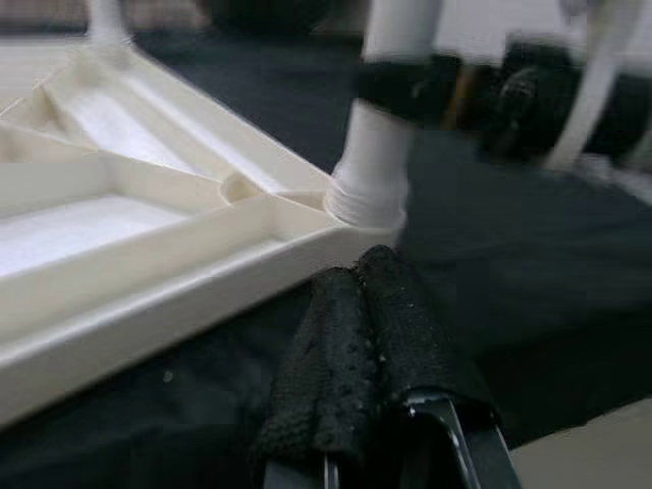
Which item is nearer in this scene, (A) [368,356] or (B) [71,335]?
(A) [368,356]

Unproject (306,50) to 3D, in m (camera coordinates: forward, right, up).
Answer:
(0.807, -0.045, 0.375)

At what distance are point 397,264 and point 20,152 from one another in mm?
297

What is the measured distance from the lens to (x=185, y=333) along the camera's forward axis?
179mm

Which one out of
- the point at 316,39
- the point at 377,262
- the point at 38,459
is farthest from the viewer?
the point at 316,39

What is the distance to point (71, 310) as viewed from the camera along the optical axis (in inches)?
7.02

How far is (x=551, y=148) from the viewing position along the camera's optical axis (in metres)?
0.18

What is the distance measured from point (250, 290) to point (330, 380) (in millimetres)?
141

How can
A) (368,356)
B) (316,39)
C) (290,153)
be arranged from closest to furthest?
(368,356) → (290,153) → (316,39)

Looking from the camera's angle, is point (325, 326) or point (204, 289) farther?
point (204, 289)

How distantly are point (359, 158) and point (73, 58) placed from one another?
1.314 ft

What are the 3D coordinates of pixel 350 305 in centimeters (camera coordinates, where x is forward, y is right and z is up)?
(7.1, 0.4, -1.1)

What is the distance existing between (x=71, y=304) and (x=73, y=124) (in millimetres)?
232

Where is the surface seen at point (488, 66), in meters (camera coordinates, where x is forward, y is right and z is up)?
(0.180, 0.069, 0.077)

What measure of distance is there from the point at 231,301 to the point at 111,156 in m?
0.14

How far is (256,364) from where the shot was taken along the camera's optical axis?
0.594 ft

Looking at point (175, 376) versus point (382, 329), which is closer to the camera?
point (382, 329)

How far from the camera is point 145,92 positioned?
0.43 metres

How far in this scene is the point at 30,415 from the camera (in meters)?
0.14

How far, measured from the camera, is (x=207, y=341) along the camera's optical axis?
18.5 centimetres

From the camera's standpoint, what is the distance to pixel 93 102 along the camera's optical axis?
40.8cm

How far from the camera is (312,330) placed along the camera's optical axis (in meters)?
0.07
